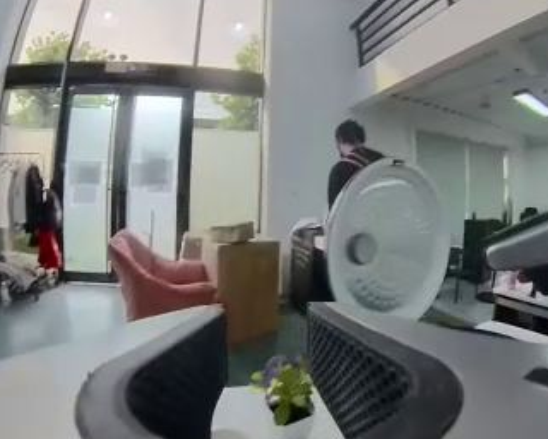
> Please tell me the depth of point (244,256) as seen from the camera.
189.0 centimeters
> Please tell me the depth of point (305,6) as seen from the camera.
288.4 centimeters
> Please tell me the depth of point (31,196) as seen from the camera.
194.2 centimeters
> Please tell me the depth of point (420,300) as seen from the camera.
39.6 centimeters
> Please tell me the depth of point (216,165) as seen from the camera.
302.5 centimeters
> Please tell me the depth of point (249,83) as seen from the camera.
298.5 centimeters
